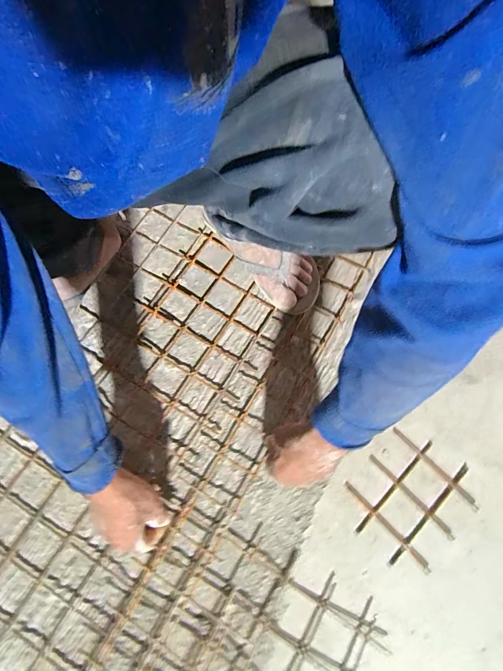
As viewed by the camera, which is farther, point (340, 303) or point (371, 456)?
point (340, 303)

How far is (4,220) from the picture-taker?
0.269 m

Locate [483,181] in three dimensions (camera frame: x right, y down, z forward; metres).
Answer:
(0.102, -0.068, 0.153)

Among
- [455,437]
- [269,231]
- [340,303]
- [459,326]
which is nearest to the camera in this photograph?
[459,326]

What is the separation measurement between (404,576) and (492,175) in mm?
504

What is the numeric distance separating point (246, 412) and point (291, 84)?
42.6cm

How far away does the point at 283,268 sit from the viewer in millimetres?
562

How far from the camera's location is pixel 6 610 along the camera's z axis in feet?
1.464

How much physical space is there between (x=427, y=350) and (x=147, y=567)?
0.445 metres

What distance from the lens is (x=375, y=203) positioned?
0.202 m

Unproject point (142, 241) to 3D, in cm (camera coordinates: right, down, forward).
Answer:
(-19.5, -17.0, 62.5)

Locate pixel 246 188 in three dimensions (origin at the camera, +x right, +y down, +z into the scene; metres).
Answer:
(-0.004, -0.114, 0.270)

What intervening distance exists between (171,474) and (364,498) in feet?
0.906

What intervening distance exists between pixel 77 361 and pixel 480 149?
33.6 cm

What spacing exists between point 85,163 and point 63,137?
3.2cm

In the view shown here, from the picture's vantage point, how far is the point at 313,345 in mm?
573

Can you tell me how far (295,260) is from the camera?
57.1 cm

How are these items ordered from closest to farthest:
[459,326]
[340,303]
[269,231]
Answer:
[459,326] → [269,231] → [340,303]

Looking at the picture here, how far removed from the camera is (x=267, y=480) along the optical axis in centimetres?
50.6

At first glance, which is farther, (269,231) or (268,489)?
(268,489)

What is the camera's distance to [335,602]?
447 mm

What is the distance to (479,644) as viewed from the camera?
444 millimetres

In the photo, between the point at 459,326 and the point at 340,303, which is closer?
the point at 459,326
